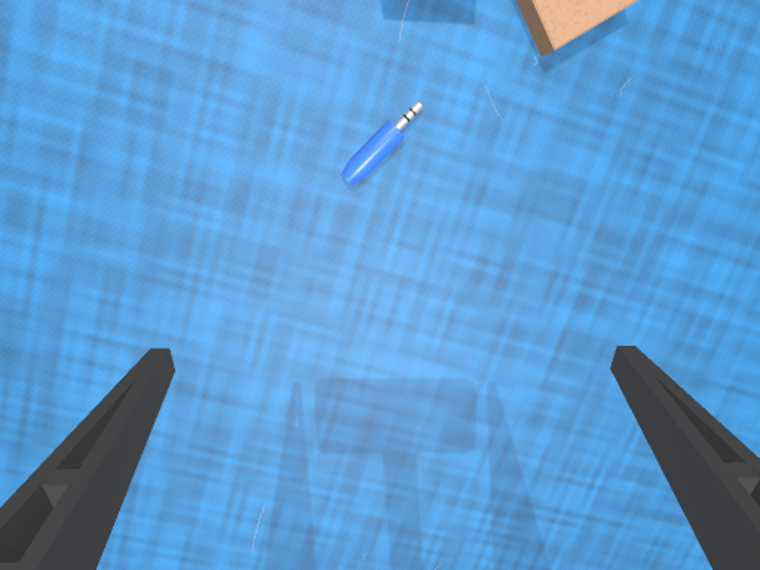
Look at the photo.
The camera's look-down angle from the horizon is 75°.
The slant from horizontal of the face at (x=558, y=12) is 0°.
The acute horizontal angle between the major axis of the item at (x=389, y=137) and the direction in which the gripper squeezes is 45°.
